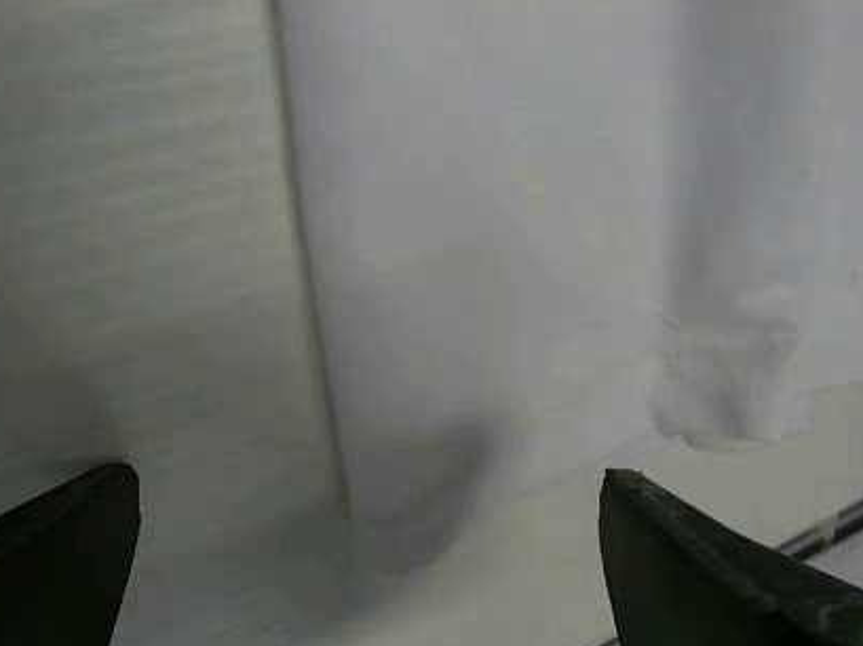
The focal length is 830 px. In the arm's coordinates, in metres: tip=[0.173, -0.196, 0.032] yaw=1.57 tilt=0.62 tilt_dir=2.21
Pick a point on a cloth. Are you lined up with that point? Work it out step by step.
Cloth: pixel (669, 157)
Where the gripper would land if lowered straight down: (314, 429)
Gap right in the picture ≈ 0.084 m
Gap up in the picture ≈ 0.044 m
Picture right, in the arm's axes = (cos(yaw), sin(yaw)) = (cos(1.57), sin(1.57)) = (0.001, 1.000)
Picture up, in the arm's axes = (-sin(yaw), cos(yaw)) = (-1.000, 0.001)
Move = gap right * picture right + gap up * picture up = 0.084 * (0.001, 1.000) + 0.044 * (-1.000, 0.001) = (-0.044, 0.084) m
New position = tip + move = (0.173, -0.196) + (-0.044, 0.084) = (0.129, -0.112) m
Length of the move = sqrt((-0.044)^2 + 0.084^2) = 0.095 m
Lined up (within 0.02 m)? 0.095 >= 0.02, so no
